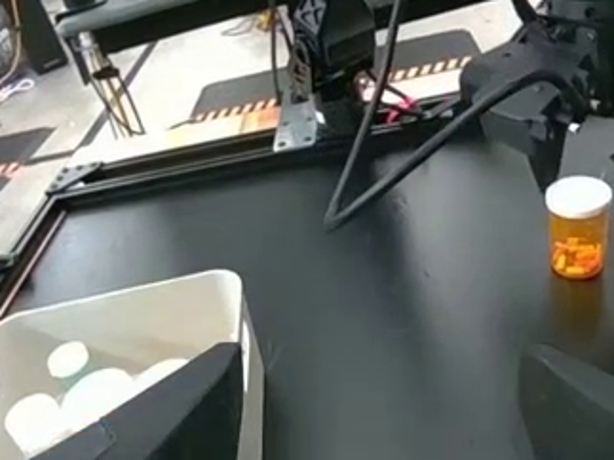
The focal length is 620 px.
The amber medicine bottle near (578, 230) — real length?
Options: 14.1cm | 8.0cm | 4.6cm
8.0cm
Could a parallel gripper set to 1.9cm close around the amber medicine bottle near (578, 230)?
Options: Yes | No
No
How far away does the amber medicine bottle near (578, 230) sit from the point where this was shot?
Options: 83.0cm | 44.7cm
44.7cm
